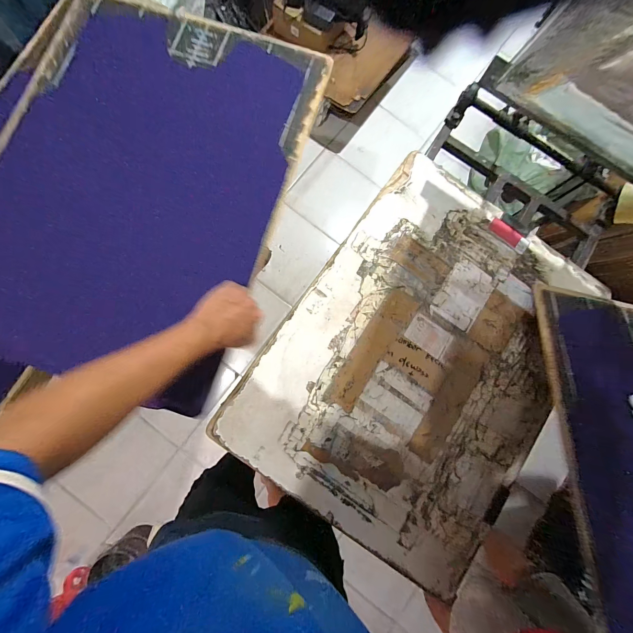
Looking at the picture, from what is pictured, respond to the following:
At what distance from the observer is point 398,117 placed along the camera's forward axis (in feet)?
5.33

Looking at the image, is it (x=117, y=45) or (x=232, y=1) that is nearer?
(x=117, y=45)

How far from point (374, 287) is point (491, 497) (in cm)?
51.4

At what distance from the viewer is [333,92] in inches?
52.85

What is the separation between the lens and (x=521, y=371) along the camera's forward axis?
65.9cm

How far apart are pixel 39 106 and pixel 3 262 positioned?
345mm

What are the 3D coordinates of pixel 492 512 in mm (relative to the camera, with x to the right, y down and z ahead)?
(376, 419, 612)

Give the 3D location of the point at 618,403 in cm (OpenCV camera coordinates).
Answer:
(66.7, 19.3, 63.3)

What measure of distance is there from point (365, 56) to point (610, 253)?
149.4cm

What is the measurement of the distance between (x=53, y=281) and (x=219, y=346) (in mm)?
573

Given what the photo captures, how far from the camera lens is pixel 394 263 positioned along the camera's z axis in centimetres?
65.8

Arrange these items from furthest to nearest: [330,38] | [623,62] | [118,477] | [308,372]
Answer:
[330,38]
[118,477]
[308,372]
[623,62]

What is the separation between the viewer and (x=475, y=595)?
897mm

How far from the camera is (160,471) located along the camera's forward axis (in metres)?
1.30

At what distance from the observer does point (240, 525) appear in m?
0.48

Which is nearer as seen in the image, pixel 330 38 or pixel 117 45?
pixel 117 45

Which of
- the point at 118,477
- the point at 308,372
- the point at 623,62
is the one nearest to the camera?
the point at 623,62

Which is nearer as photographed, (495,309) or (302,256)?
(495,309)

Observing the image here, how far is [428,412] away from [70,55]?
3.665 feet

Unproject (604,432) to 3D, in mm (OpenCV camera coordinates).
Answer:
(675, 271, 670)

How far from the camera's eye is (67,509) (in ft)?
3.84

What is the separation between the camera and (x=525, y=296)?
2.208 ft

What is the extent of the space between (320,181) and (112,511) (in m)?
1.84
